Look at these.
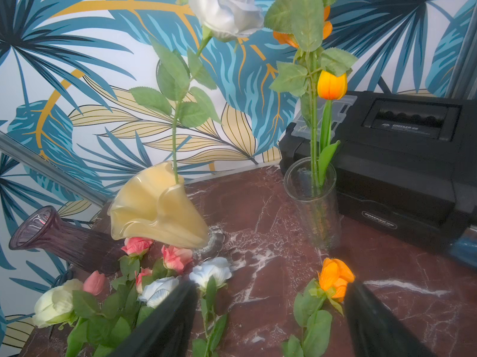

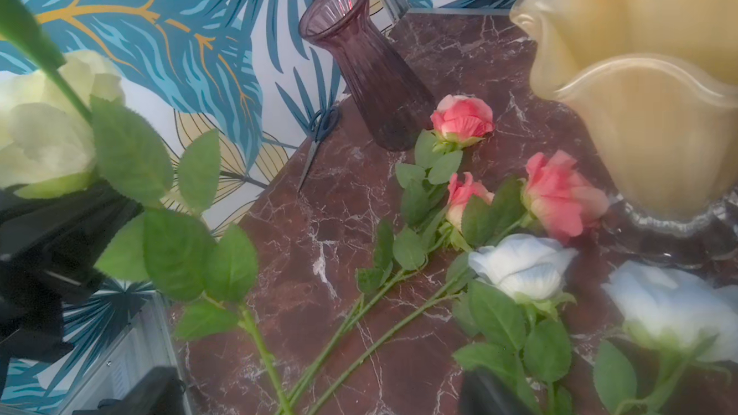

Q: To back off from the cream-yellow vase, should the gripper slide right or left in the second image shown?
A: left
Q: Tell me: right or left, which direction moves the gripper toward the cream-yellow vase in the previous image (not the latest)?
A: left
